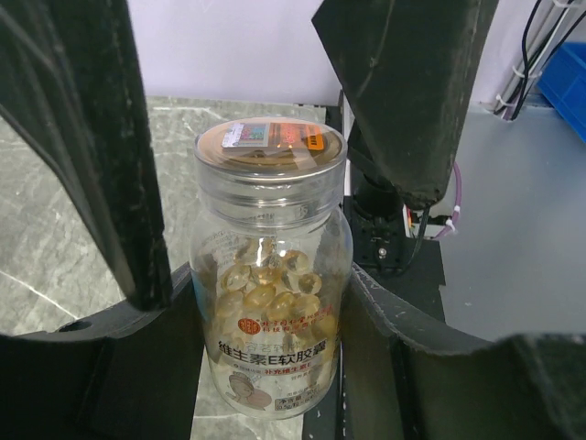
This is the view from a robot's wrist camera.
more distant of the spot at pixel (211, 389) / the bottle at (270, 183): the spot at pixel (211, 389)
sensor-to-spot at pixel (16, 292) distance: 41 centimeters
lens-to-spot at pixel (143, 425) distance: 8 centimeters
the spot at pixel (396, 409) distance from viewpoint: 7 centimeters
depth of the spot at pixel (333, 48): 11 centimeters
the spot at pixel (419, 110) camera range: 10 centimeters
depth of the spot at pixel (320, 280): 10 centimeters
